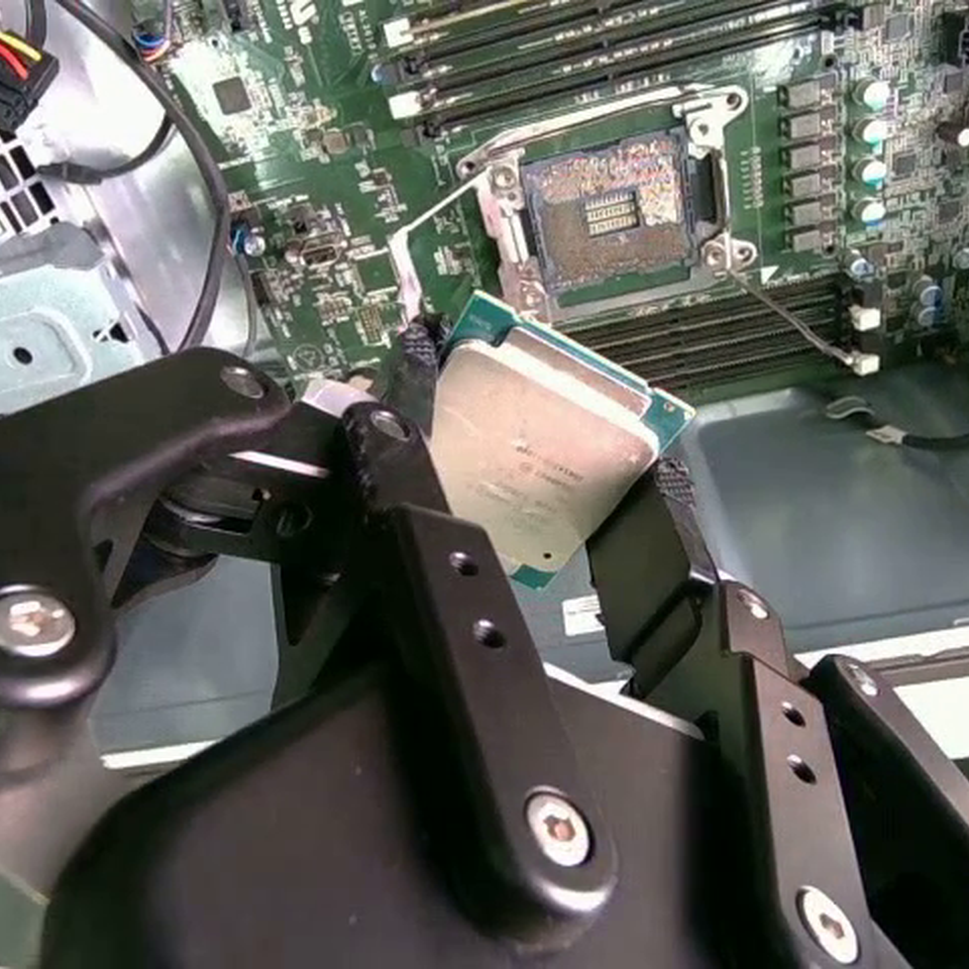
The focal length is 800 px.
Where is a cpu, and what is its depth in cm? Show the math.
Position in the image: (544, 428)
Opposite edges: (446, 354), (617, 506)
Apparent size = sqrt((617 - 446)^2 + (506 - 354)^2) = 229 px
True size ≈ 4.3 cm
Distance from the camera = focal length * true size / apparent size = 800 * 4.3 / 229 = 15.0 cm
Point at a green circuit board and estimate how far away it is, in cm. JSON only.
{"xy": [317, 182], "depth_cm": 29.4}
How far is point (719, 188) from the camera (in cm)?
28.7
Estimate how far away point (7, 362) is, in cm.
24.8
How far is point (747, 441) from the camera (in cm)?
32.5
